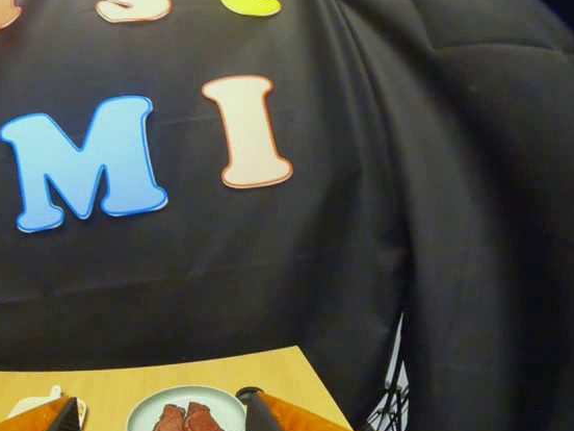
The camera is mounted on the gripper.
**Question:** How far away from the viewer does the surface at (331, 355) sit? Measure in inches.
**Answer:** Estimated at 31.2 in.

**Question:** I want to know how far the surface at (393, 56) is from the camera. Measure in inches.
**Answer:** Around 27.6 in.

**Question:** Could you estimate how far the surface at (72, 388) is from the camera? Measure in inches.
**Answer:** Somewhere near 19.0 in.

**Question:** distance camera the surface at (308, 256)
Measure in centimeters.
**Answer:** Roughly 79.5 cm.

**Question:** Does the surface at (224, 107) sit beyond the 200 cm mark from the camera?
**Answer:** No

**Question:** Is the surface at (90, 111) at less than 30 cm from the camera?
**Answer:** No

